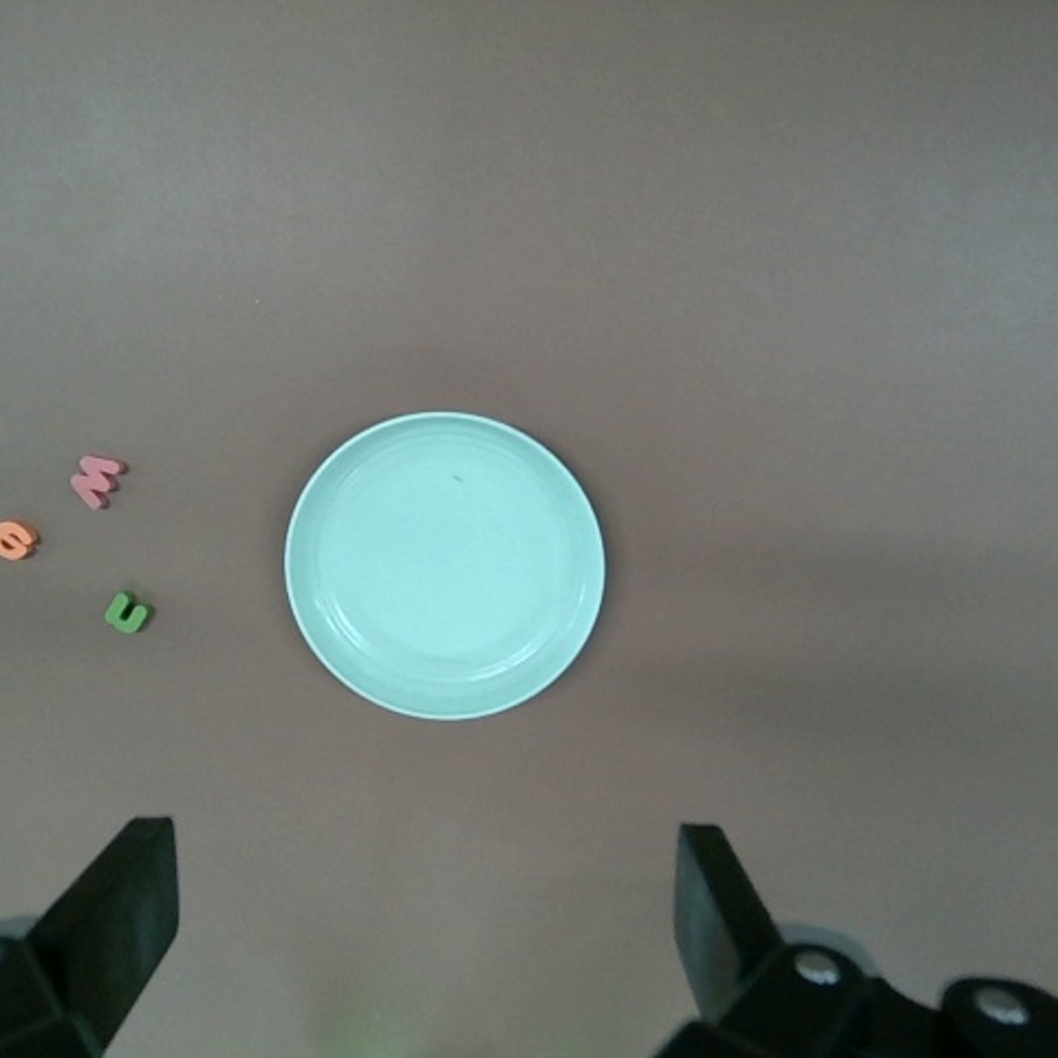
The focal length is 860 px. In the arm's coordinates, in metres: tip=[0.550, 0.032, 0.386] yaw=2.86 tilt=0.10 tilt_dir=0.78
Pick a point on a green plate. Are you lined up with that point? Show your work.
Green plate: at (446, 565)
Spot straight below the gripper: (498, 503)
Offset right in the picture ≈ -0.033 m
Offset up in the picture ≈ -0.041 m
Picture right, in the arm's axes = (cos(yaw), sin(yaw)) = (cos(2.86), sin(2.86)) = (-0.961, 0.278)
Picture up, in the arm's axes = (-sin(yaw), cos(yaw)) = (-0.278, -0.961)
Move = offset right · picture right + offset up · picture up = -0.033 · (-0.961, 0.278) + (-0.041) · (-0.278, -0.961) = (0.043, 0.030) m
Goal = tip + move = (0.550, 0.032) + (0.043, 0.030) = (0.593, 0.062) m
Distance to move = √(0.043² + 0.030²) = 0.052 m
Lined up (within 0.02 m)? 0.052 ≥ 0.02, so no
